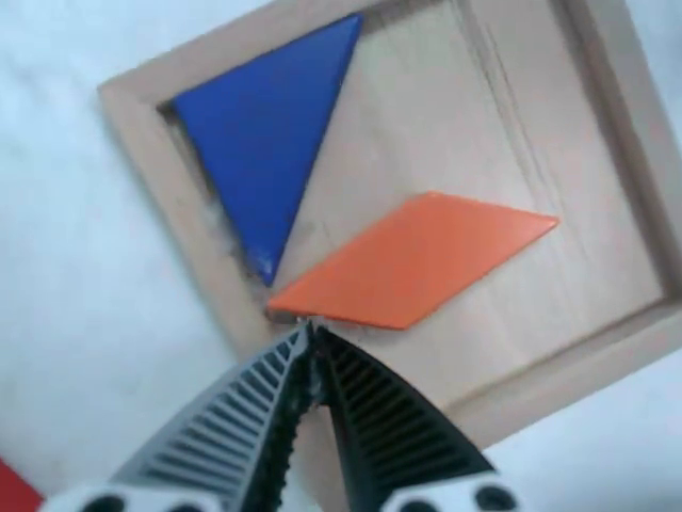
The large blue triangle at pixel (268, 129) lies at roughly thirteen centimetres from the camera.
From the viewpoint of this photo, the point at (453, 408) is fourteen centimetres away.
The estimated depth of the square wooden tray at pixel (137, 136) from the camera is thirteen centimetres.
The range from the camera to the orange parallelogram at pixel (411, 259) is thirteen centimetres.
